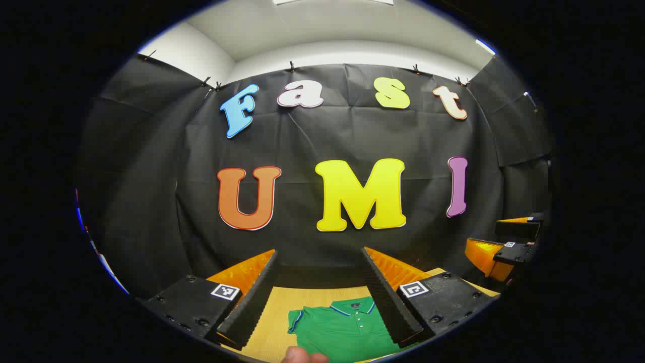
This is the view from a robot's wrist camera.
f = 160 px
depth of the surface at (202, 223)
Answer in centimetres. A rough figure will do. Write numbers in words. fifty-five centimetres
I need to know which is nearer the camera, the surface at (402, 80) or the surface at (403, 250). the surface at (403, 250)
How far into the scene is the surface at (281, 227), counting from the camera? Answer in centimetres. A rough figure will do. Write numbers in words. fifty-seven centimetres
